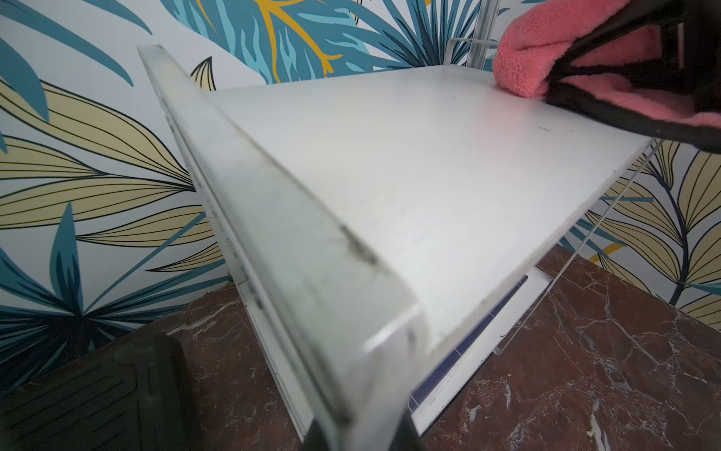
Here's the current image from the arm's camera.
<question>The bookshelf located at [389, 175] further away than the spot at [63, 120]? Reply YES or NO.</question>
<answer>NO</answer>
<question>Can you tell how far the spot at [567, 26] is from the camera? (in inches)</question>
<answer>6.4 in</answer>
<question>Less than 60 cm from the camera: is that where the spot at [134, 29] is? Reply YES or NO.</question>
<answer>YES</answer>
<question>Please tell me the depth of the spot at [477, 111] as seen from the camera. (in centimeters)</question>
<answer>16.1 cm</answer>
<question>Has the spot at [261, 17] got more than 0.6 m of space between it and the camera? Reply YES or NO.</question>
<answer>NO</answer>
